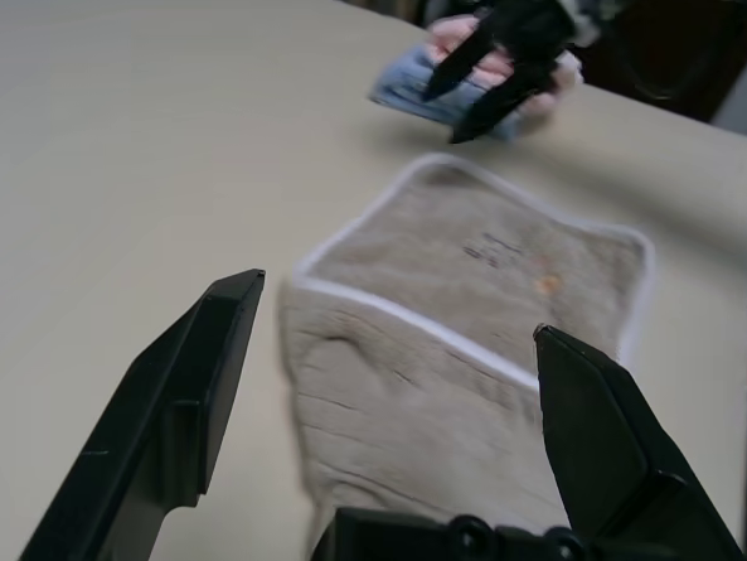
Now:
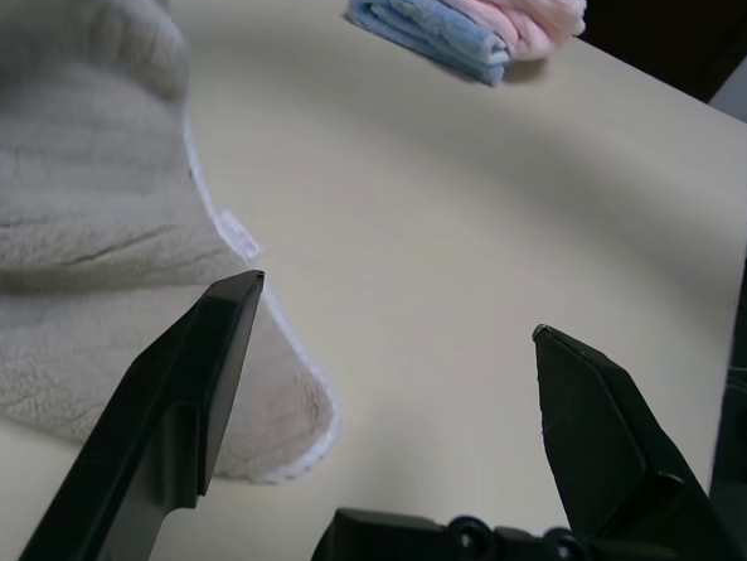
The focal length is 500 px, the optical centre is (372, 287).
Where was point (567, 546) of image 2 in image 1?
on the gripper
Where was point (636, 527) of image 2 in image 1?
on the gripper
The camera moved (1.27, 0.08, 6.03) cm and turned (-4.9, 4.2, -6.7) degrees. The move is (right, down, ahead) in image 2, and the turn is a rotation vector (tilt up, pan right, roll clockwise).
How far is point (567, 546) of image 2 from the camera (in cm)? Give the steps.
Match in image 1: it moves with the camera, so can't triangulate
Depth by eye ≈ 6.1 cm
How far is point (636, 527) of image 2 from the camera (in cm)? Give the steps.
Match in image 1: it moves with the camera, so can't triangulate
Depth by eye ≈ 8.7 cm
